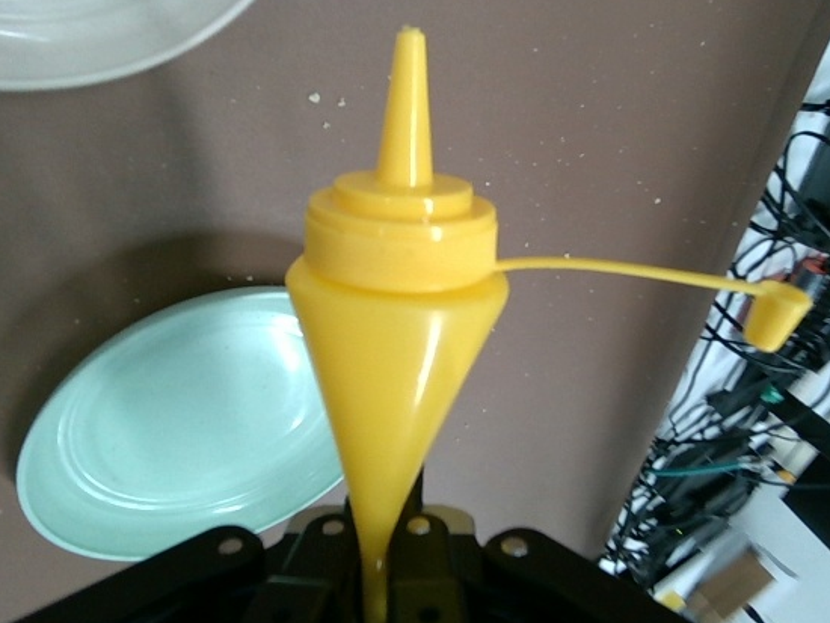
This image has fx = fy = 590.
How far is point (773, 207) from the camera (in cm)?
55.4
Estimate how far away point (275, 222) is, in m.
0.282
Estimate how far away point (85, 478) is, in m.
0.301
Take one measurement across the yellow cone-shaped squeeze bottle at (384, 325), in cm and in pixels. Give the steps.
Physical span ≈ 3.9 cm
Edges: (289, 290), (474, 359)
Apparent span = sqrt((474 - 289)^2 + (359 - 290)^2) = 197 px
